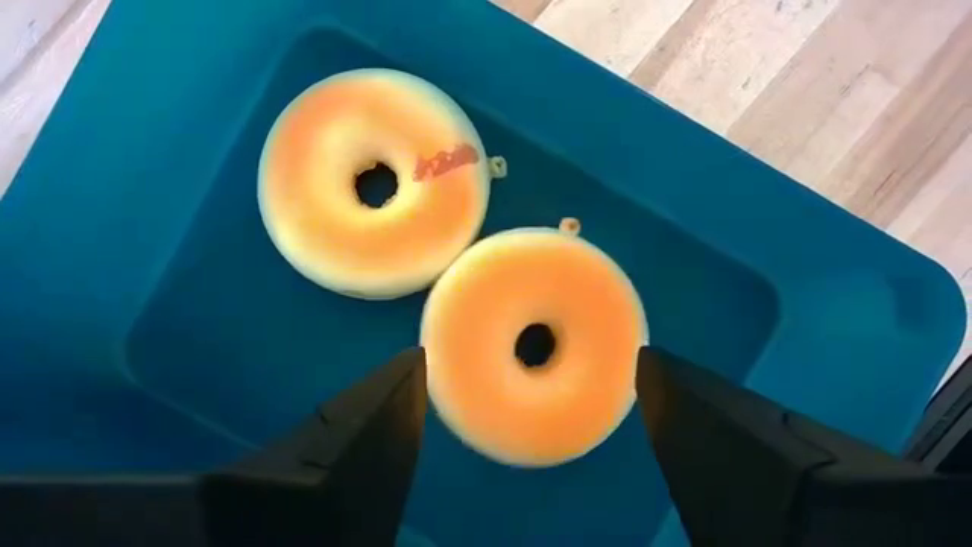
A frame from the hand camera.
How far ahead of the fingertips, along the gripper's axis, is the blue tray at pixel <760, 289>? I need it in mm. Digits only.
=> 95
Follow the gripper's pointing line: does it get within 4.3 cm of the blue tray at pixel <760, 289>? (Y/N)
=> N
